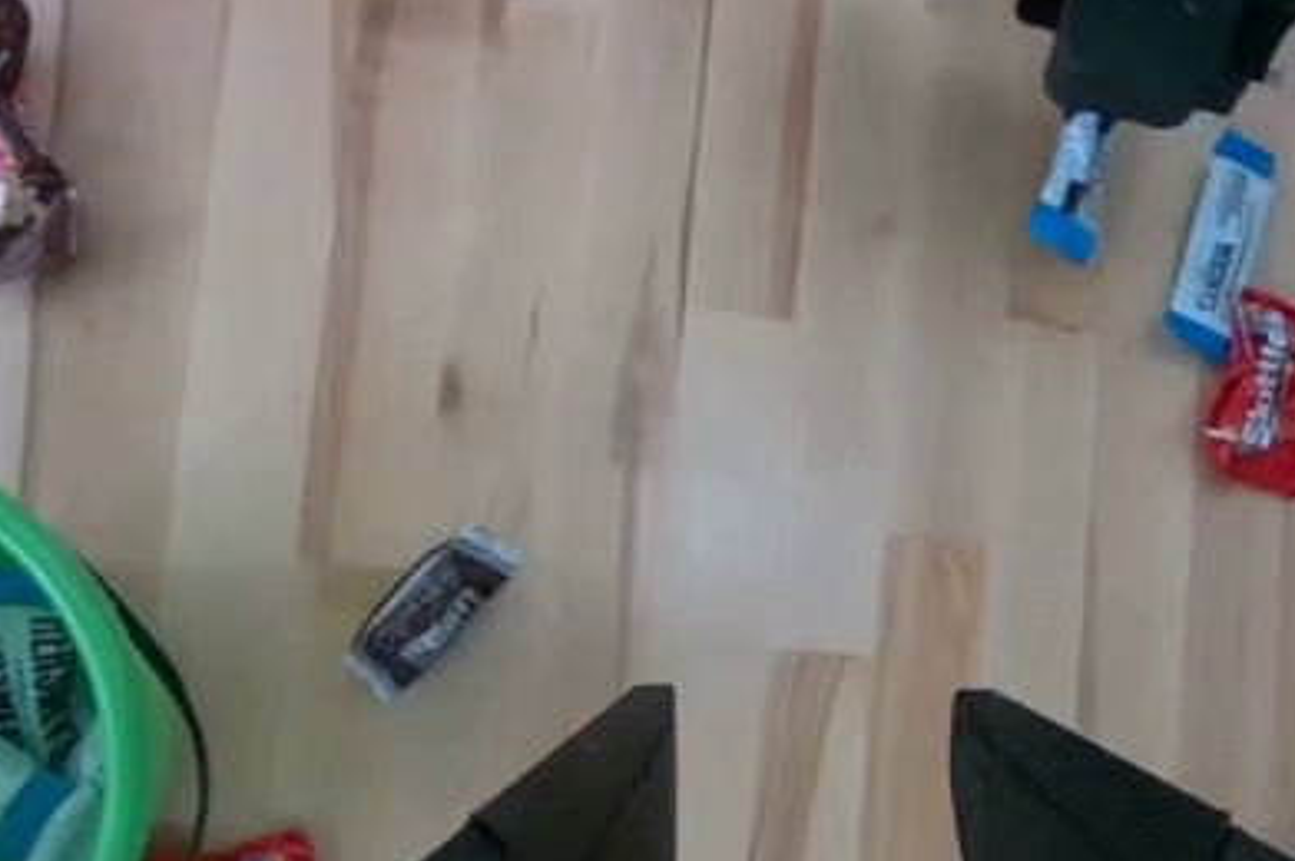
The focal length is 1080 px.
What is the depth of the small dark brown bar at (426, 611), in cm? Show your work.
Physical size ≈ 6.7 cm
Edge pixels: (365, 680), (493, 536)
Size in the image = √((493 - 365)² + (680 - 536)²) = 193 px
Distance = focal length × physical size / size in the image = 1080 × 6.7 / 193 = 37.5 cm
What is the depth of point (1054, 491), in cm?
43.7
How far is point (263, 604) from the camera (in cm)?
38.1
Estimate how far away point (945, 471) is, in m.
0.43
